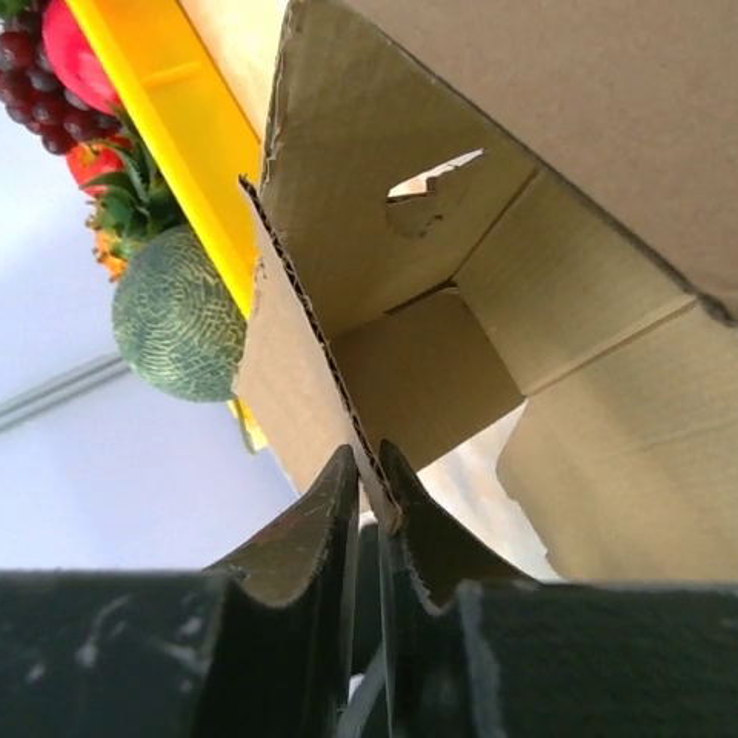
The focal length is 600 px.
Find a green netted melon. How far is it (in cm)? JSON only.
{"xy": [179, 323], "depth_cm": 35.8}
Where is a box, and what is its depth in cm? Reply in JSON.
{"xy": [497, 272], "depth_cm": 22.5}
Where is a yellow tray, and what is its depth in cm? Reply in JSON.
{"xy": [179, 100], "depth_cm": 34.6}
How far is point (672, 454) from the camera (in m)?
0.192
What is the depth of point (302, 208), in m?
0.139
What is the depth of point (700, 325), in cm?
16.1
